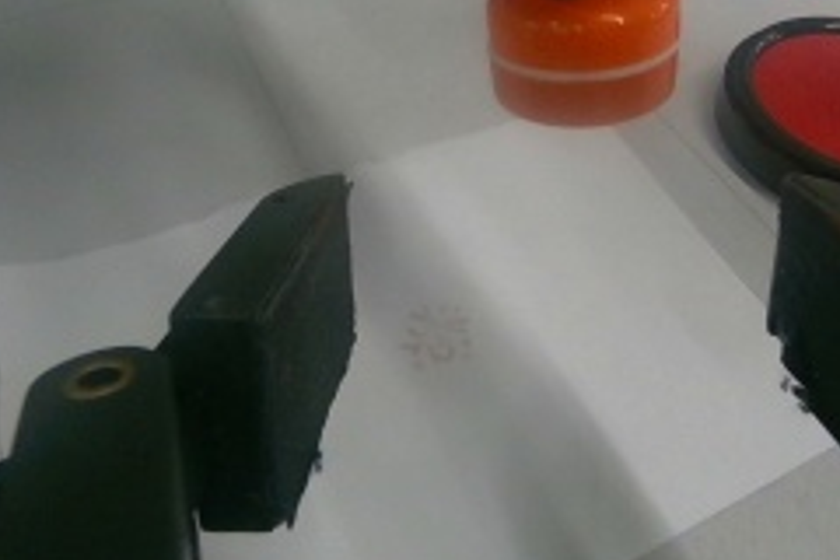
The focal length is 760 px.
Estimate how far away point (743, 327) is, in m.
0.161
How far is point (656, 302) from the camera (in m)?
0.164
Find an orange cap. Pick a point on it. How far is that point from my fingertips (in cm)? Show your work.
Where the fingertips would meet: pixel (556, 232), depth: about 11.2 cm
Orange cap: pixel (586, 43), depth: about 9.0 cm
Ahead = object depth - fingertip depth = 9.0 - 11.2 = -2.2 cm
Right of the fingertips: about 0.2 cm
Down from the fingertips: about -2.4 cm
Straight-line distance = sqrt(ahead^2 + right^2 + down^2) = sqrt((-2.2)^2 + 0.2^2 + (-2.4)^2) = 3.3 cm
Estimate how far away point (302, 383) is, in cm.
7.9
